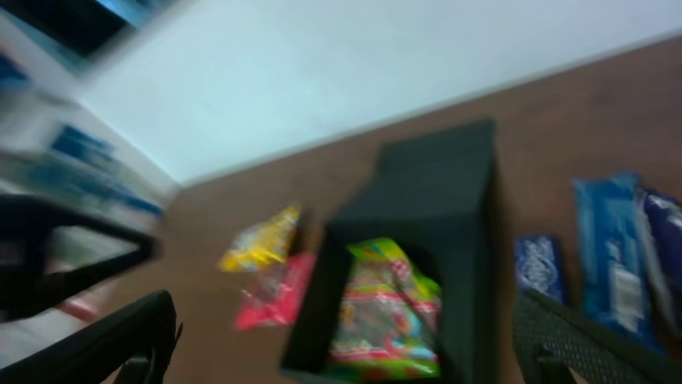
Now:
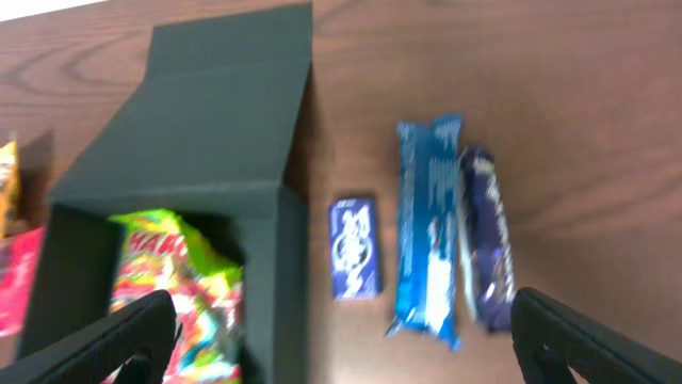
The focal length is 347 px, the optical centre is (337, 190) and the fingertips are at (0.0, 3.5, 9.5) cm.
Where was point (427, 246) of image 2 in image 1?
[610, 261]
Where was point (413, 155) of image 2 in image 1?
[591, 199]
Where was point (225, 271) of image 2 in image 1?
[427, 286]
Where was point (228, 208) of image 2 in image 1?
[432, 239]
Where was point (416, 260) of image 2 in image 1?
[600, 273]
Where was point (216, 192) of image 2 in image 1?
[429, 218]
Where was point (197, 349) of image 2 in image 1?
[406, 336]
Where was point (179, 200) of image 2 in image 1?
[400, 229]
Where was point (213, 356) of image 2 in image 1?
[418, 343]
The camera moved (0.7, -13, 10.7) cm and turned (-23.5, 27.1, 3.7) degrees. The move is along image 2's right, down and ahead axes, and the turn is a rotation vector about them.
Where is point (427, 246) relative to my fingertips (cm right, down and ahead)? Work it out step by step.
Match in image 1: (610, 261)
Lens distortion: small
With the camera's turn undone = (610, 261) rotated by (23.5, -27.1, -3.7) degrees = (404, 105)
Shift in y = 105 - 246 = -141 px
Pixels from centre = 105 - 190 = -85 px
Depth = (focal length × move down - pixels from centre × move ahead) / shift = (347 × (-13) - (-85) × 10.7) / (-141) = (-4511 - (-909.5)) / (-141) = -3601.5 / (-141) = 25.5 cm
Right of the camera = (x - centre x) × depth / focal length = (427 - 337) × 25.5 / 347 = 6.6 cm
Down from the camera = (y - centre y) × depth / focal length = (246 - 190) × 25.5 / 347 = 4.1 cm
Offset = (right, down, depth) - fingertips = (6.6, 4.1, 25.5) - (0.0, 3.5, 9.5) = (6.6, 0.6, 16.0) cm
Between the fingers? no
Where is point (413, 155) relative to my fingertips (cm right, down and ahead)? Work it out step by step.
Match in image 1: (591, 199)
Lens distortion: small
With the camera's turn undone = (591, 199) rotated by (23.5, -27.1, -3.7) degrees = (397, 50)
Shift in y = 50 - 155 = -105 px
Pixels from centre = 50 - 190 = -140 px
Depth = (focal length × move down - pixels from centre × move ahead) / shift = (347 × (-13) - (-140) × 10.7) / (-105) = (-4511 - (-1498)) / (-105) = -3013 / (-105) = 28.7 cm
Right of the camera = (x - centre x) × depth / focal length = (413 - 337) × 28.7 / 347 = 6.3 cm
Down from the camera = (y - centre y) × depth / focal length = (155 - 190) × 28.7 / 347 = -2.9 cm
Offset = (right, down, depth) - fingertips = (6.3, -2.9, 28.7) - (0.0, 3.5, 9.5) = (6.3, -6.4, 19.2) cm
Between the fingers? no
